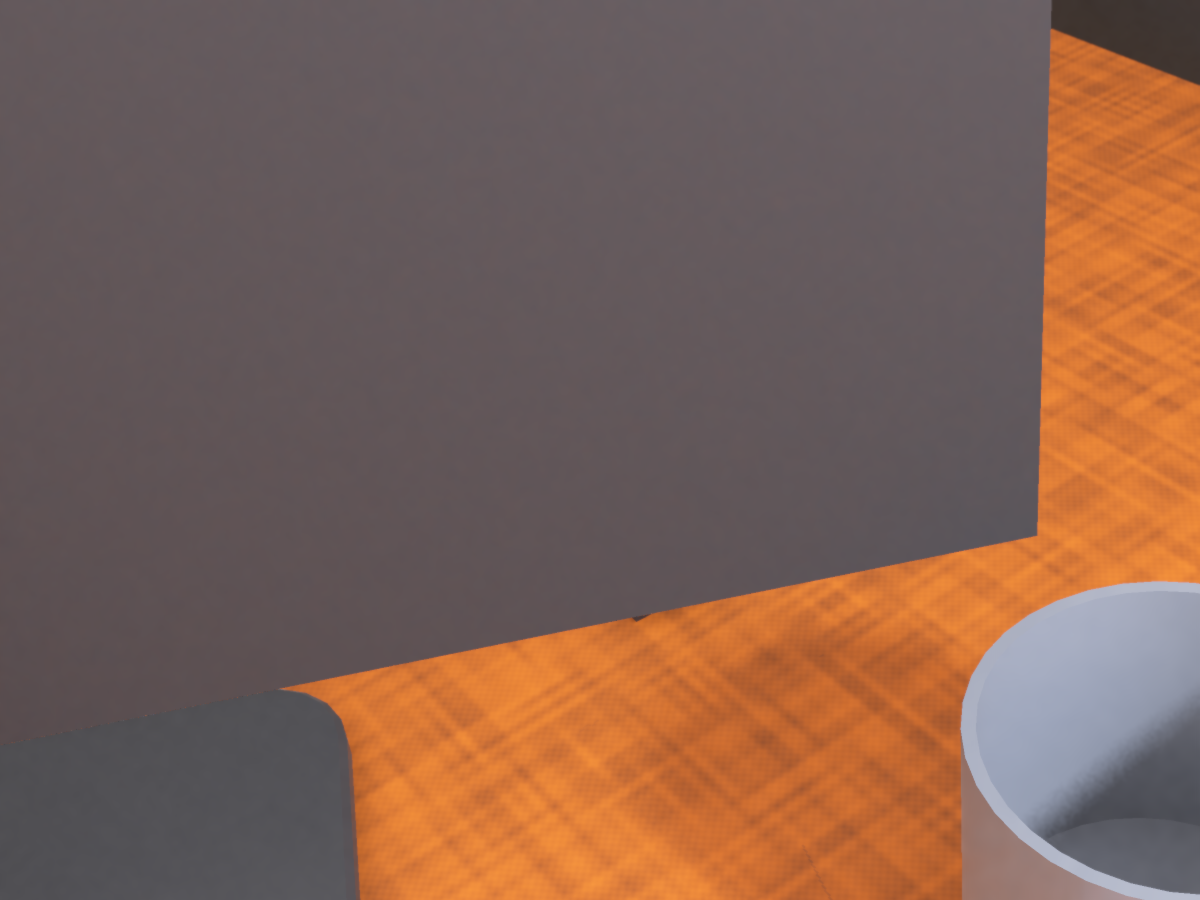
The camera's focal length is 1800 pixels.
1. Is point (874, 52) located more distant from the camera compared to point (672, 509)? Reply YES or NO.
NO
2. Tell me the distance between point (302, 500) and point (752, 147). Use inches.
4.4 inches
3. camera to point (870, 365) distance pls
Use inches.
13.9 inches
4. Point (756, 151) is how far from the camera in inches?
12.6 inches
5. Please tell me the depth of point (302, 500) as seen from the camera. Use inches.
13.9 inches
